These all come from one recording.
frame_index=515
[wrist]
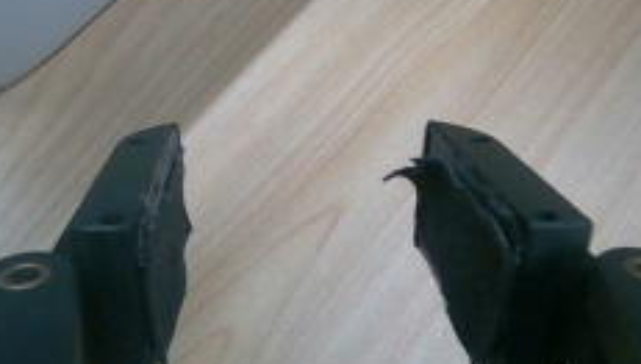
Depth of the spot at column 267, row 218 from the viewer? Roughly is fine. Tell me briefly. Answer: 0.18m, roughly.
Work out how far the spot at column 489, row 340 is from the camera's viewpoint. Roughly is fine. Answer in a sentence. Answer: That's 0.09m.
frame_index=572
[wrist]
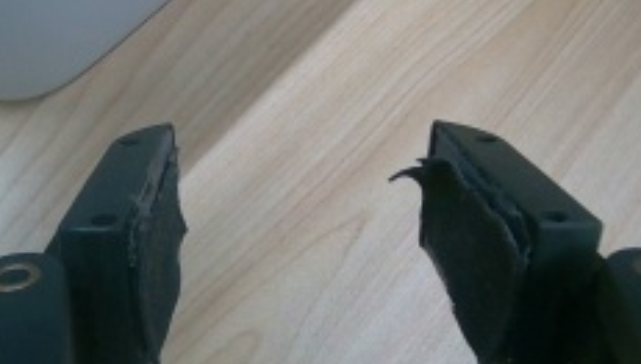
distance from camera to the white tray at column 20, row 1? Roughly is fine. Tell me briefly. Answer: 0.13m or so.
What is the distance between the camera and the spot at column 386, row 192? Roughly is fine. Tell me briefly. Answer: About 0.20m.
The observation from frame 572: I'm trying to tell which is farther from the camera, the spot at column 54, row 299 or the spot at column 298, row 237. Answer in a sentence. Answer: The spot at column 298, row 237, it's more distant.
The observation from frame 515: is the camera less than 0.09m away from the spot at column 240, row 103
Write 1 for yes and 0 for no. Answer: 0
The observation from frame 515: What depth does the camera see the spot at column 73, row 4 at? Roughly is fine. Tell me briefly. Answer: 0.16m, roughly.
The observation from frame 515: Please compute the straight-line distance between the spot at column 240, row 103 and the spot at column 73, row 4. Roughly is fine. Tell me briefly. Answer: approx 0.06m
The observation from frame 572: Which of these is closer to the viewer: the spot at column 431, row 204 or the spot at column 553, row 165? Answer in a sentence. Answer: The spot at column 431, row 204 sits closer.
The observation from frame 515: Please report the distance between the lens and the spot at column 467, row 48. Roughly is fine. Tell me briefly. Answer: Looks like 0.21m.
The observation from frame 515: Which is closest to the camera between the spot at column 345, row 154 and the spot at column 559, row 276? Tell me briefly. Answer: the spot at column 559, row 276
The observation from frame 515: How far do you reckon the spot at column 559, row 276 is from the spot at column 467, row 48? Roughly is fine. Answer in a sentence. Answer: My estimate is 0.14m.
